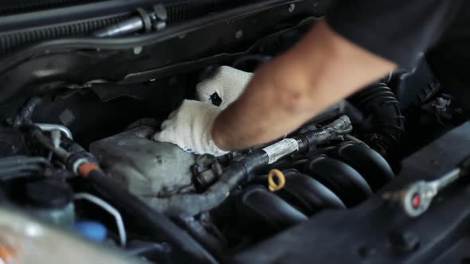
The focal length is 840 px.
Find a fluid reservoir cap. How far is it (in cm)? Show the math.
Location: (48, 194)
Endpoints: (25, 191), (72, 196)
Size in pixels = sqrt((72 - 25)^2 + (196 - 191)^2) = 47 px
Real size: about 8.2 cm
Depth = focal length * real size / size in pixels = 840 * 8.2 / 47 = 146.6 cm
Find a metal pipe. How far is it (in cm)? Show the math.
Location: (56, 127)
Endpoints: (34, 124), (71, 133)
Size in pixels = sqrt((71 - 34)^2 + (133 - 124)^2) = 38 px
Real size: about 7.7 cm
Depth = focal length * real size / size in pixels = 840 * 7.7 / 38 = 170.2 cm
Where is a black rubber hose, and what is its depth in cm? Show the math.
Location: (244, 172)
Endpoints: (159, 210), (347, 119)
Size in pixels = sqrt((347 - 159)^2 + (210 - 119)^2) = 209 px
Real size: about 41.0 cm
Depth = focal length * real size / size in pixels = 840 * 41.0 / 209 = 164.8 cm
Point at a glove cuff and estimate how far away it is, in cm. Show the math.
Location: (211, 141)
Endpoints: (212, 117), (215, 155)
Size in pixels = sqrt((215 - 212)^2 + (155 - 117)^2) = 38 px
Real size: about 7.6 cm
Depth = focal length * real size / size in pixels = 840 * 7.6 / 38 = 168.0 cm
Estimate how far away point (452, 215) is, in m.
1.53
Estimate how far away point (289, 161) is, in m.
1.81
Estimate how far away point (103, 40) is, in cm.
162.8
